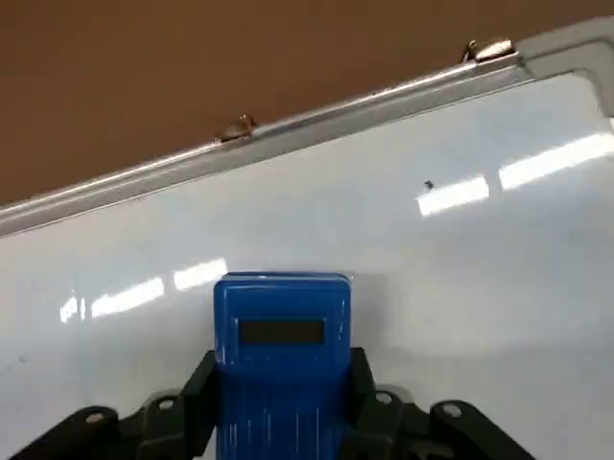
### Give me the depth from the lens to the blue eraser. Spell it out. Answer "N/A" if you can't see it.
Thirteen centimetres

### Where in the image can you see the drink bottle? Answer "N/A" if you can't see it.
N/A

